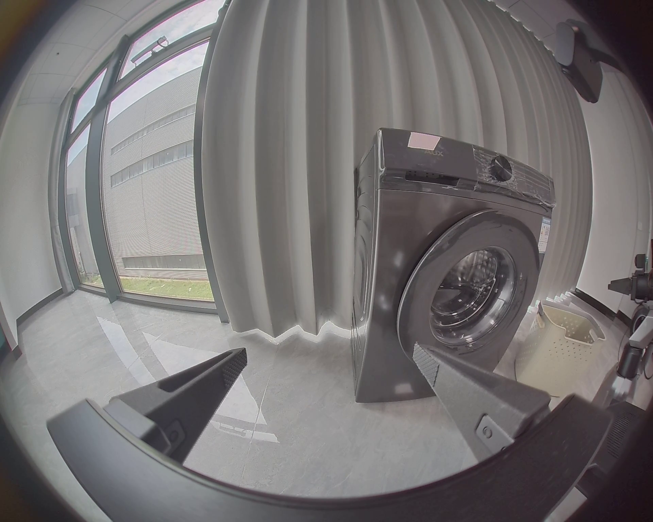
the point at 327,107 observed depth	58 cm
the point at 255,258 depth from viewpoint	75 cm
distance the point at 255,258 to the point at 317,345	54 cm
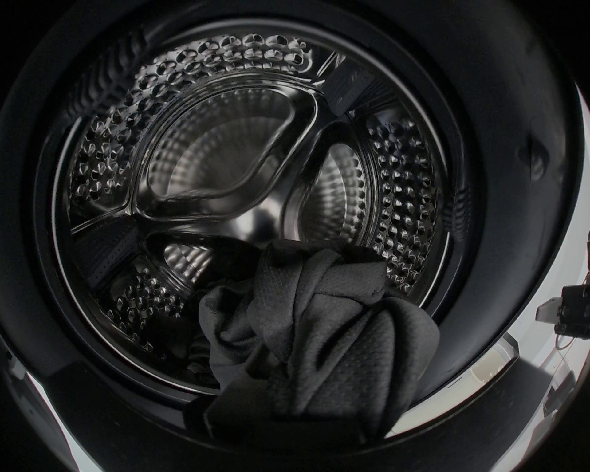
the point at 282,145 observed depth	23 cm
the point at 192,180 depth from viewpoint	24 cm
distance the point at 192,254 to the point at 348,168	37 cm
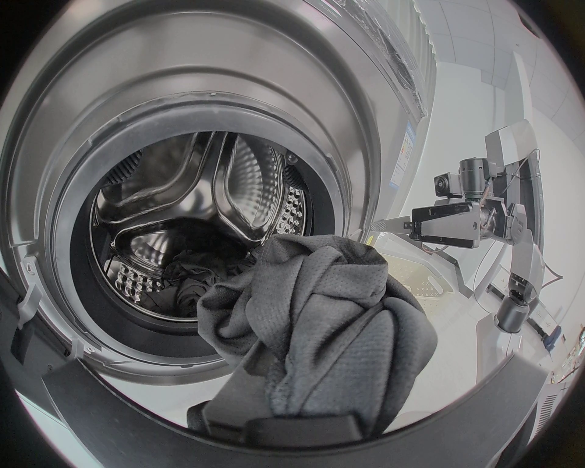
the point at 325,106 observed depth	11 cm
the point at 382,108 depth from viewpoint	14 cm
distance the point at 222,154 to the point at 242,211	16 cm
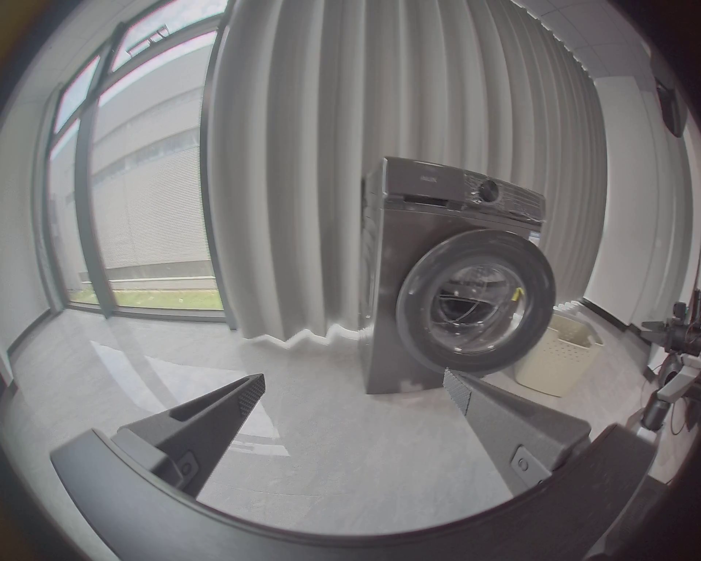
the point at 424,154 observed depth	78 cm
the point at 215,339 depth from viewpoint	98 cm
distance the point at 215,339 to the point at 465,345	129 cm
